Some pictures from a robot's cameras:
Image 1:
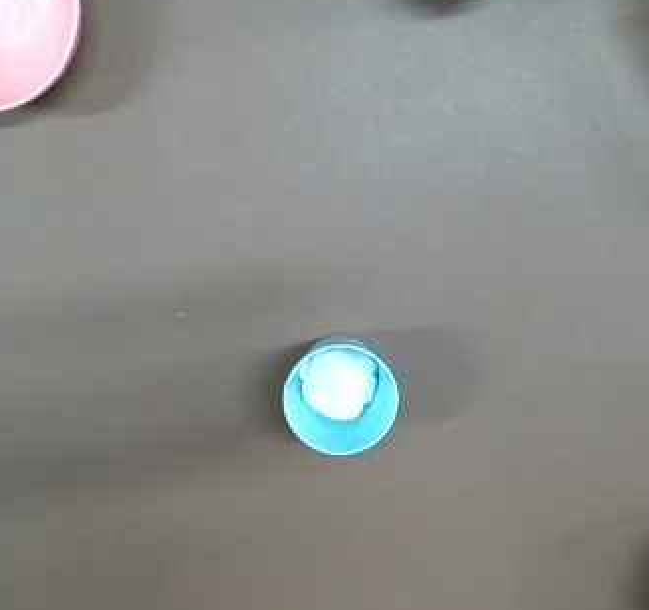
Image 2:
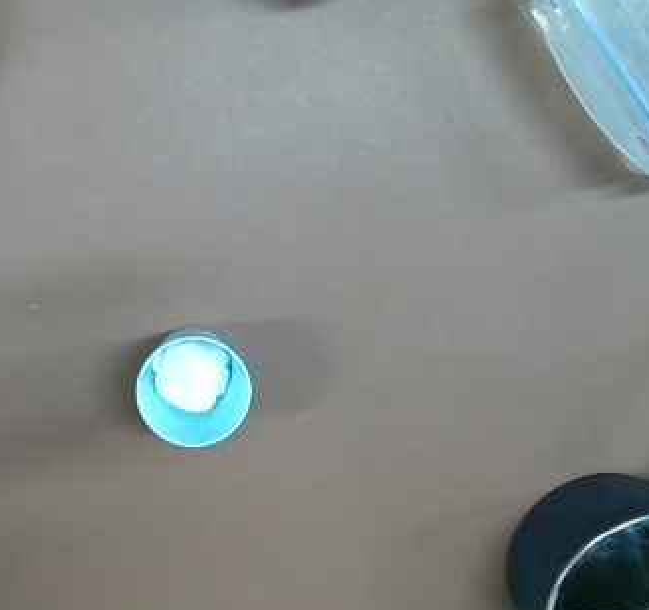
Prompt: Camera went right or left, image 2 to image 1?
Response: Left.

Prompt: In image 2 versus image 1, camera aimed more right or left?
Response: Right.

